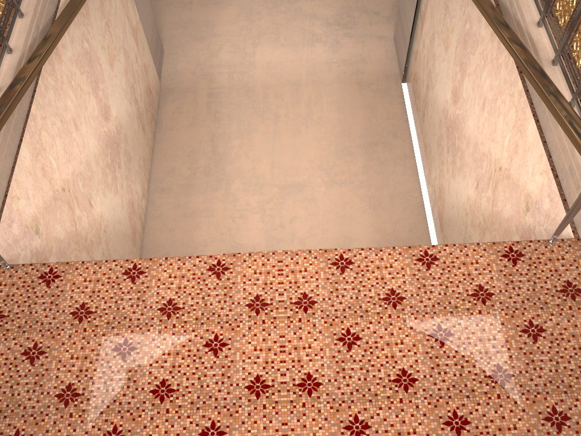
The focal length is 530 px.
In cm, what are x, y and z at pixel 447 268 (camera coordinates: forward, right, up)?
(347, 104, -33)

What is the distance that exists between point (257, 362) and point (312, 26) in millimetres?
7772

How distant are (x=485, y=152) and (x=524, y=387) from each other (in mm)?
2821

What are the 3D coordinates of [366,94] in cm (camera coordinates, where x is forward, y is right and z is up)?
(870, 121, 195)

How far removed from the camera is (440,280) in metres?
3.42

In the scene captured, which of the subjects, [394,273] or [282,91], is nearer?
[394,273]

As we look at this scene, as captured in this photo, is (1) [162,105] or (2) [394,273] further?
(1) [162,105]

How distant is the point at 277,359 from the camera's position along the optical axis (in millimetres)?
3155

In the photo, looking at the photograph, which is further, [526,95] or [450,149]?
[450,149]

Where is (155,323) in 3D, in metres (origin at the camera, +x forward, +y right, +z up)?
(3.32, -0.86, -0.67)

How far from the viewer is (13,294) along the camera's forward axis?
3476mm

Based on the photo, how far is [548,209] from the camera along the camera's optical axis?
3.94 m

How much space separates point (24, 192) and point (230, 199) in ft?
11.9

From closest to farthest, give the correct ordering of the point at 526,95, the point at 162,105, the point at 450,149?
the point at 526,95 < the point at 450,149 < the point at 162,105

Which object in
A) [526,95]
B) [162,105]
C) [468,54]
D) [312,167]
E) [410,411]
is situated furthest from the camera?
[162,105]

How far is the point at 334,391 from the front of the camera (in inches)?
119

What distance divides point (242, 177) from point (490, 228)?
383 cm

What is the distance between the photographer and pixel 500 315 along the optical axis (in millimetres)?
3268

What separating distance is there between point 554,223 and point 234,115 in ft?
18.7

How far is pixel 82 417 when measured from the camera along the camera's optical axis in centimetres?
299

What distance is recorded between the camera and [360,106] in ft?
28.1

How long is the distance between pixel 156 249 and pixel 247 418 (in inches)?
179

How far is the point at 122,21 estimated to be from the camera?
7.16 meters
